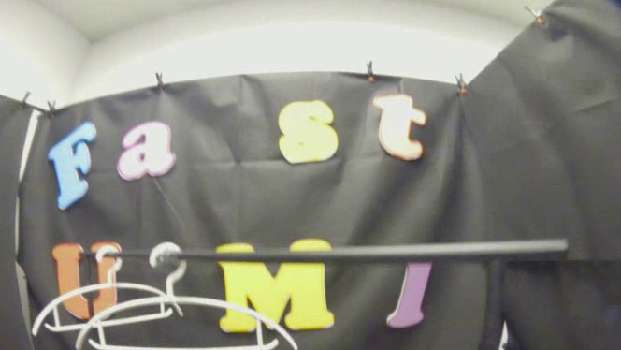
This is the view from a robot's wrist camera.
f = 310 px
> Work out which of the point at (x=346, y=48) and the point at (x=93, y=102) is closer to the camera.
point at (x=93, y=102)
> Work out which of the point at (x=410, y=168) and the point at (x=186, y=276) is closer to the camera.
point at (x=186, y=276)
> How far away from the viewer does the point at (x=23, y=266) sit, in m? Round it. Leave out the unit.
0.70
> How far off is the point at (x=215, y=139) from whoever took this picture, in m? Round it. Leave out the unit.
0.98
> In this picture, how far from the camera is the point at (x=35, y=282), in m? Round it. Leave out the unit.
0.69
